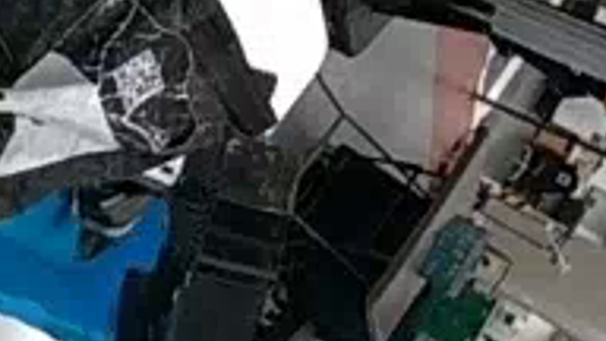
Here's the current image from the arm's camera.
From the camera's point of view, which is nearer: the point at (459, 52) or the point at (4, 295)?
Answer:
point at (4, 295)
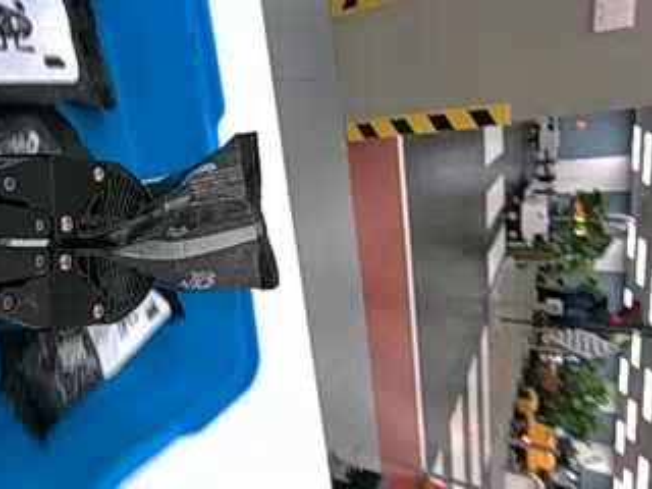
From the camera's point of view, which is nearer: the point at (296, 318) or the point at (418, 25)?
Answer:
point at (296, 318)
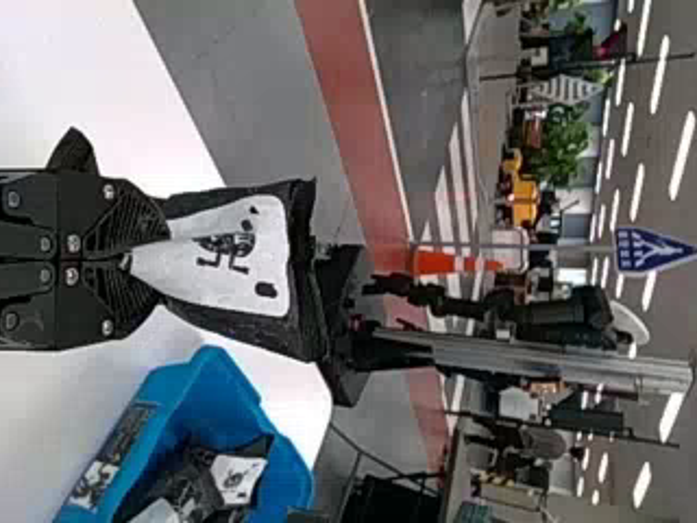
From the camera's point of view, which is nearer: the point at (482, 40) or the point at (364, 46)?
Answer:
point at (364, 46)
